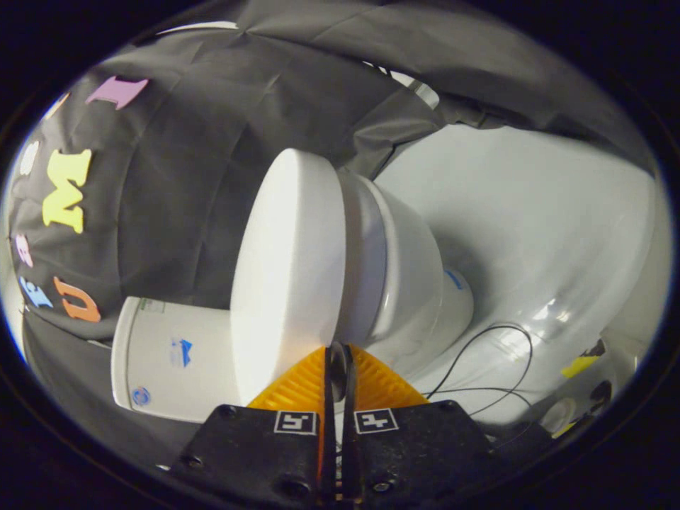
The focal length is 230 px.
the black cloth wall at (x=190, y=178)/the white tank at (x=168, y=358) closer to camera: The white tank
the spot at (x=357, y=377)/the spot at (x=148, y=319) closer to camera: The spot at (x=357, y=377)
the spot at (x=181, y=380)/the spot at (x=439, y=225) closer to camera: The spot at (x=181, y=380)
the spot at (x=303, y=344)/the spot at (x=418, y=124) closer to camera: The spot at (x=303, y=344)
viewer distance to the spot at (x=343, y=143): 86.3 cm
